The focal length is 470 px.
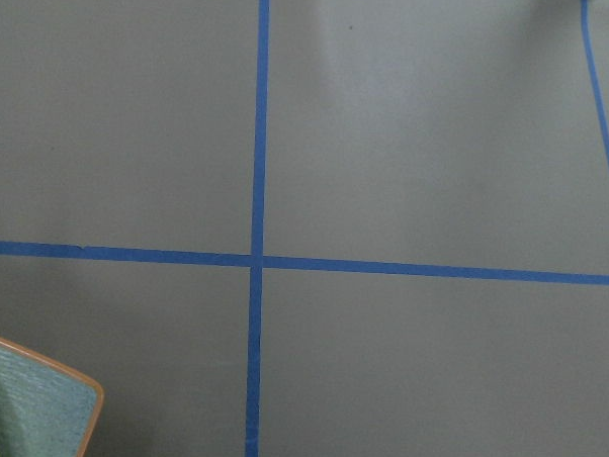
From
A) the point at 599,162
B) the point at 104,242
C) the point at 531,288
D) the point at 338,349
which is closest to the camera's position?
the point at 104,242

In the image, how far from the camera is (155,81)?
412 millimetres

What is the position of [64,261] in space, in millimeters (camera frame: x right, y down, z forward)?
(-181, 25, 354)

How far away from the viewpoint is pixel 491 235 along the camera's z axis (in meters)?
0.459

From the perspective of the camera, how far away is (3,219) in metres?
0.351

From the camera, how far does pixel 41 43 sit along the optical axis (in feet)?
1.297

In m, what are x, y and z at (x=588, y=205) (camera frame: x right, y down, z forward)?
(0.303, -0.024, 0.502)

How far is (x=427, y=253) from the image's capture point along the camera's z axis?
436mm

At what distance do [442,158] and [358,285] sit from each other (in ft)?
0.529

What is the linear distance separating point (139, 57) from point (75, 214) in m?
0.152

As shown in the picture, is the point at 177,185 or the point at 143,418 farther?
the point at 177,185

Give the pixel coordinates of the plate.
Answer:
(40, 417)

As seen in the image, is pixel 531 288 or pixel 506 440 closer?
pixel 506 440

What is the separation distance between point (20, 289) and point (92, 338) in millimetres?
63

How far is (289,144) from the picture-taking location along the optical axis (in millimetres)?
430

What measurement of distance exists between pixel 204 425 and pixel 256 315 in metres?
0.090

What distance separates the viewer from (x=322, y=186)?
1.399 ft

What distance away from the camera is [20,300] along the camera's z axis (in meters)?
0.339
